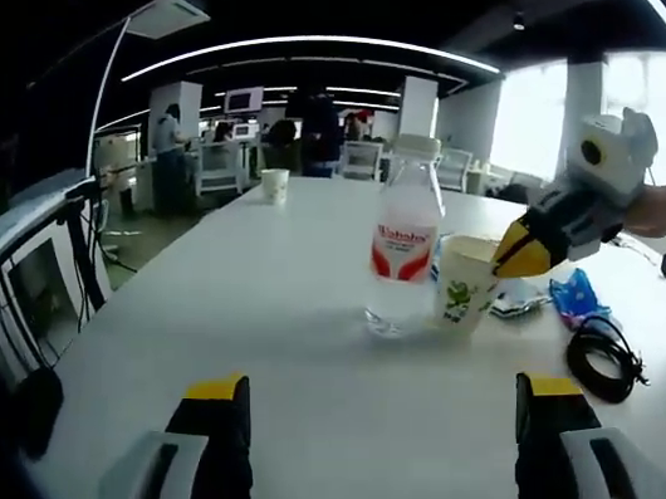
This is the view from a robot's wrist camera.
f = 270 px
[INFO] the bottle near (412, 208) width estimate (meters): 0.048
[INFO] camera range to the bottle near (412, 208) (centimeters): 19.1
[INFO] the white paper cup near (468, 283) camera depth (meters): 0.220
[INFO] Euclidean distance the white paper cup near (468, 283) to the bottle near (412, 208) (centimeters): 8.4
